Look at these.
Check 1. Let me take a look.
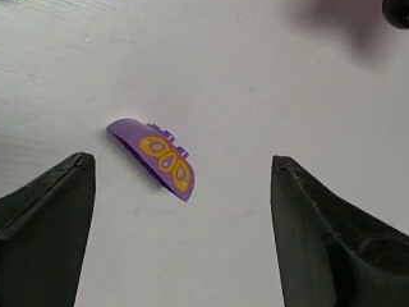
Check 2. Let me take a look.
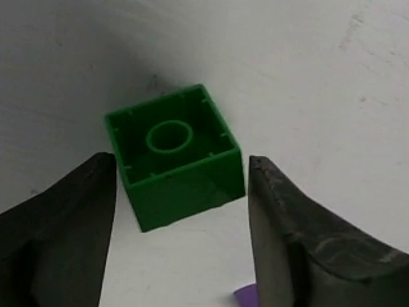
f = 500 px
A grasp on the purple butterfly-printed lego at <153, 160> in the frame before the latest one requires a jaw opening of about 2.7 cm.
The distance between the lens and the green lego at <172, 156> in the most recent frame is 13.3 cm.
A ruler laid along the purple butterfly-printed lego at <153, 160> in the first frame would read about 6.2 cm.
